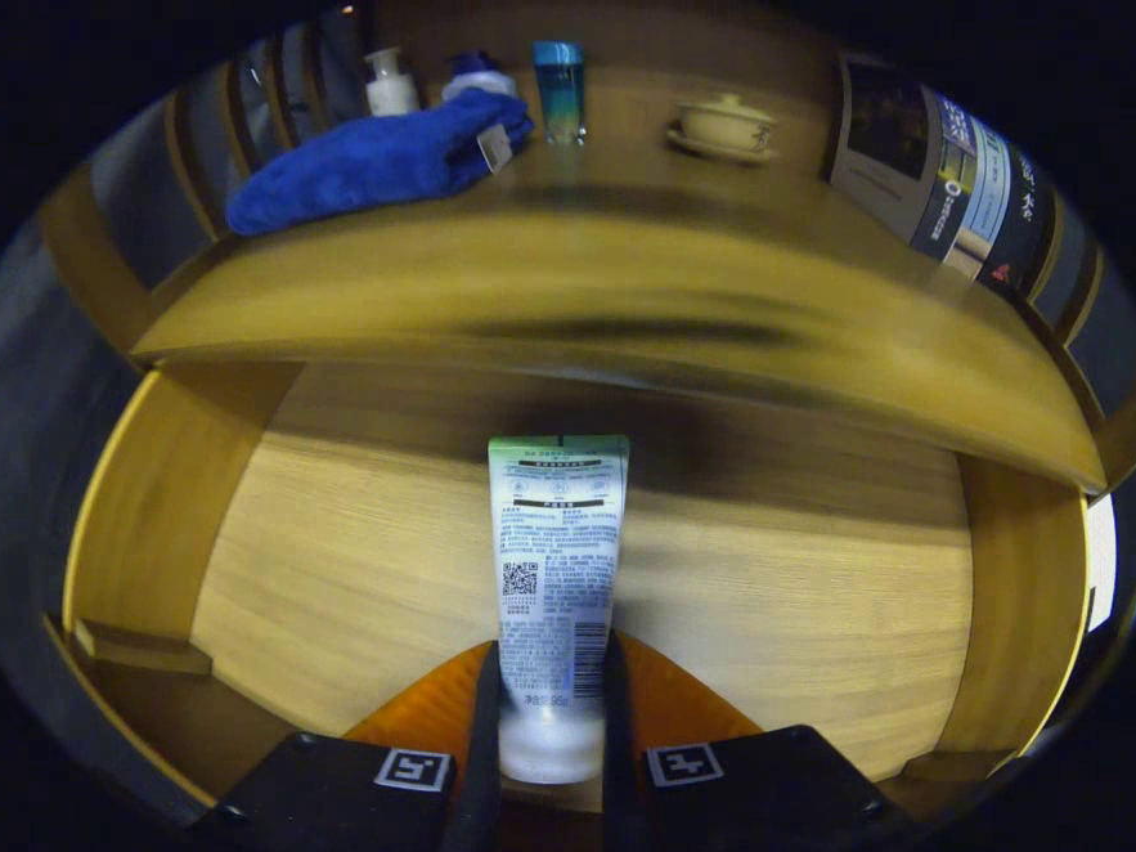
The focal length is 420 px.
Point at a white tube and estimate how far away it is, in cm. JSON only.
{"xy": [556, 578], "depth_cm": 12.0}
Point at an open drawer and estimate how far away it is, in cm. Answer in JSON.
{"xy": [337, 578], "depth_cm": 22.2}
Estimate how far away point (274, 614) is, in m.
0.213
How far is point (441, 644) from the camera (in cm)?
20.2
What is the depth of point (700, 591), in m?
0.206
